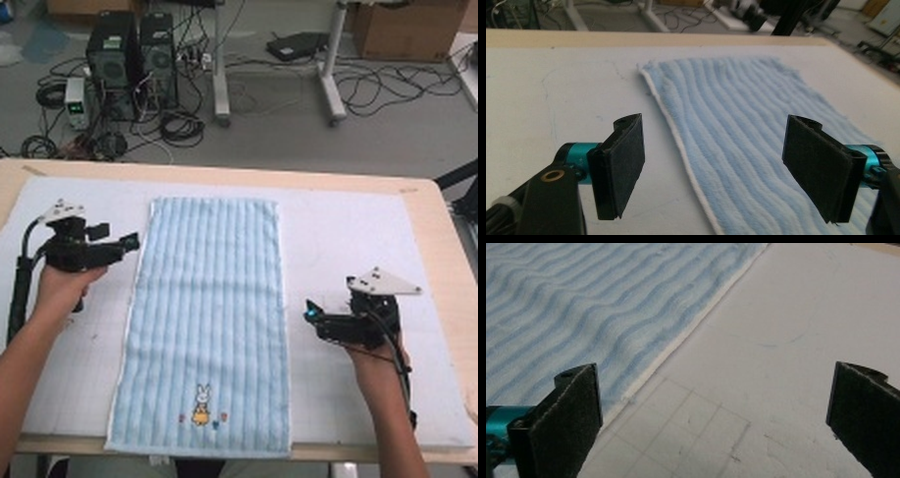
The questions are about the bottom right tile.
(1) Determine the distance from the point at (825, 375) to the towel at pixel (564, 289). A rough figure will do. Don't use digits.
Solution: two hundred fifteen millimetres
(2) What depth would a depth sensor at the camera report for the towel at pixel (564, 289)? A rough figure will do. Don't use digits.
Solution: two hundred forty-one millimetres
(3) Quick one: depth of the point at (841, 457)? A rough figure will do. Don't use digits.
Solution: one hundred fifty millimetres
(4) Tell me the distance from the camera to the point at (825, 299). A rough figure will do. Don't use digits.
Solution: two hundred forty-five millimetres
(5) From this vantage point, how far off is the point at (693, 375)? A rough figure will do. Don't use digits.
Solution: one hundred eighty-four millimetres
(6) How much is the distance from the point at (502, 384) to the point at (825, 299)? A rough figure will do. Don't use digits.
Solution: two hundred fifty millimetres
